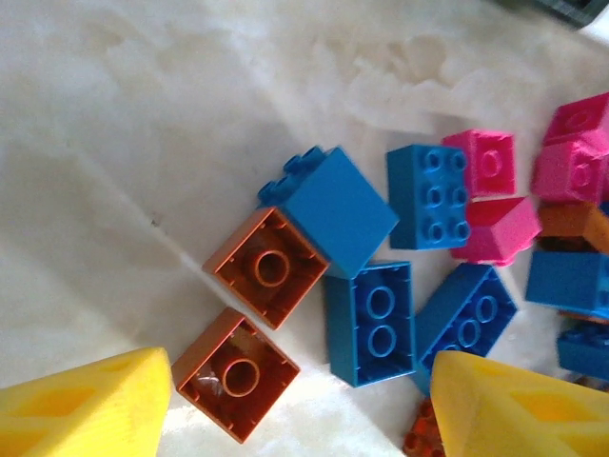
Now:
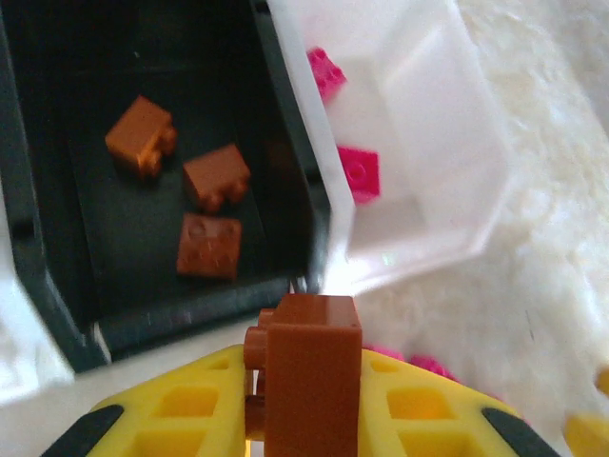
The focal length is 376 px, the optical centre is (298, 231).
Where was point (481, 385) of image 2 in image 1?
out of view
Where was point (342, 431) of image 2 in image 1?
on the gripper
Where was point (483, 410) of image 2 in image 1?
on the gripper
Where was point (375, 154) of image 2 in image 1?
out of view
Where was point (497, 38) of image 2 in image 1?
out of view
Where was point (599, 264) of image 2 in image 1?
out of view
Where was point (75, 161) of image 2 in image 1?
out of view
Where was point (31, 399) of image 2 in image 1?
out of view
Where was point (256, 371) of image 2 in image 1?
on the gripper
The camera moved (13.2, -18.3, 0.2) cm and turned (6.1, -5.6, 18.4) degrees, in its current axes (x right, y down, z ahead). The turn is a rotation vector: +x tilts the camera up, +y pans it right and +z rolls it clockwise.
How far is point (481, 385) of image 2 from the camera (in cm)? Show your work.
Match in image 1: out of view, so can't triangulate
Estimated depth ≈ 25.9 cm
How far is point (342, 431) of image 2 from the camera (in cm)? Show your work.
Match in image 1: it moves with the camera, so can't triangulate
Estimated depth ≈ 7.2 cm
